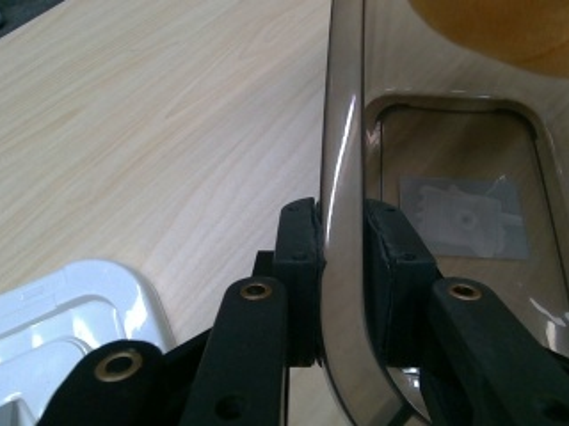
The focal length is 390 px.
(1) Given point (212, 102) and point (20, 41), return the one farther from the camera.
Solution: point (20, 41)
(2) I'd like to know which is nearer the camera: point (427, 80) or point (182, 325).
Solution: point (182, 325)
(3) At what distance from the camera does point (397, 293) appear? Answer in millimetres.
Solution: 74 mm
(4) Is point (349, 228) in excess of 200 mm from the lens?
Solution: no
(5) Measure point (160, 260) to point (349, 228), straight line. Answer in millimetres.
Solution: 170 mm
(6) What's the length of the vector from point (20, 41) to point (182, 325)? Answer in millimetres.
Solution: 279 mm
